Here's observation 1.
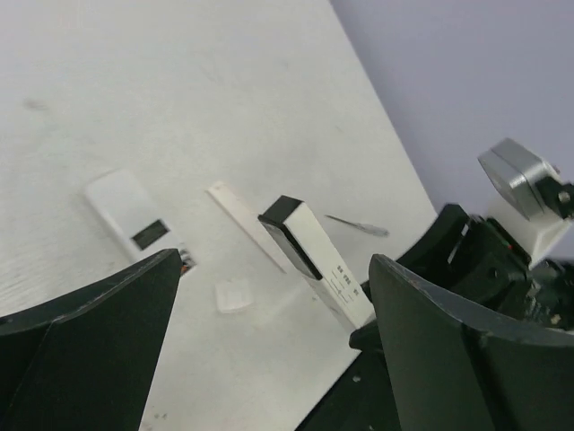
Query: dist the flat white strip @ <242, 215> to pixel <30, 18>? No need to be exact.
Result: around 0.31 m
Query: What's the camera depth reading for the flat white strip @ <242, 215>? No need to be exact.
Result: around 0.45 m
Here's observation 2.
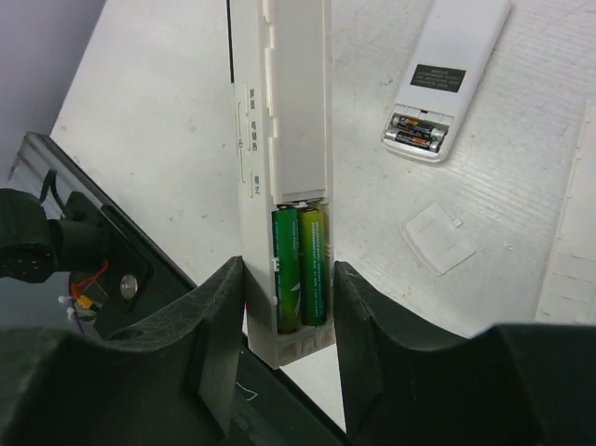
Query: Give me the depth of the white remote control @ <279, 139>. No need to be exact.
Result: around 0.11 m
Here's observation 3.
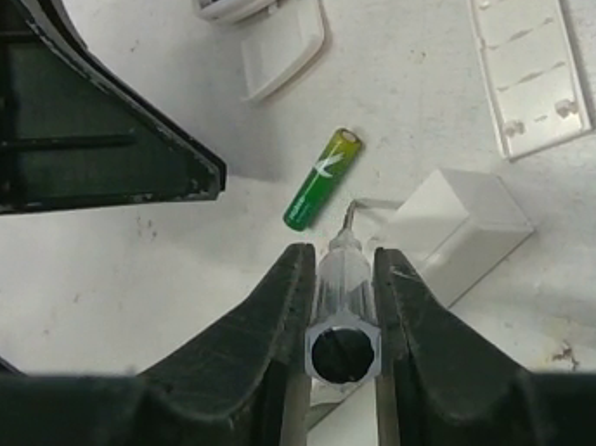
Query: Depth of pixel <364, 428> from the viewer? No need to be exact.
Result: around 0.24 m
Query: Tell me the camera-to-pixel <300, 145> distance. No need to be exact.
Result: around 0.27 m
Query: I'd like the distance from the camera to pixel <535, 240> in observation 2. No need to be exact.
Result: around 0.25 m
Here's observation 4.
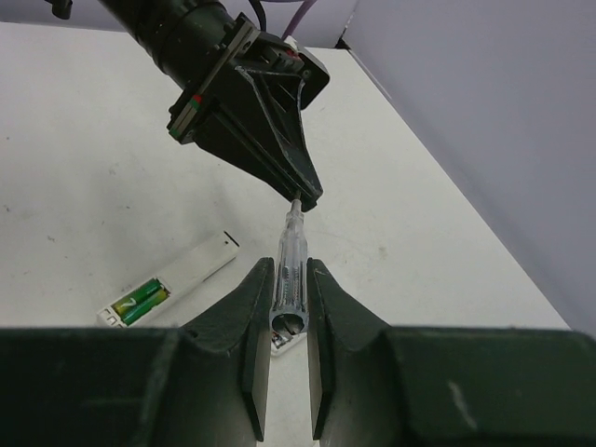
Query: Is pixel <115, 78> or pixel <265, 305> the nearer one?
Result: pixel <265, 305>
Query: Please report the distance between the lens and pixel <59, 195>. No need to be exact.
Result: around 0.38 m
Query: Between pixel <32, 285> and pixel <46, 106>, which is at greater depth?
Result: pixel <46, 106>
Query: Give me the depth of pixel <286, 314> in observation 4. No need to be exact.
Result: around 0.13 m
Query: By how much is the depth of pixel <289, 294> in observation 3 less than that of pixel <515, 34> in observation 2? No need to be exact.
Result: 0.15 m
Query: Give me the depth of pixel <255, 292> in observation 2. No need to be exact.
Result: around 0.13 m
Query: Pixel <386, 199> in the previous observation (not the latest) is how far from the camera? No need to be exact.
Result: around 0.23 m
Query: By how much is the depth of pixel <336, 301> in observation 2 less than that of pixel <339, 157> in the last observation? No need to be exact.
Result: 0.47 m
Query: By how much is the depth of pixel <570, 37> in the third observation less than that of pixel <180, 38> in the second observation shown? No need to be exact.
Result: 0.27 m
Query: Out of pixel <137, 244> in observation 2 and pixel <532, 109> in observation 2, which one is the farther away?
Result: pixel <137, 244> in observation 2
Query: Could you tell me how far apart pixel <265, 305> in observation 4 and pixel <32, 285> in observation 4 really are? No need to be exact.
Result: around 0.32 m
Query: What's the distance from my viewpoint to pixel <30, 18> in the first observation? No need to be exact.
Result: around 0.36 m
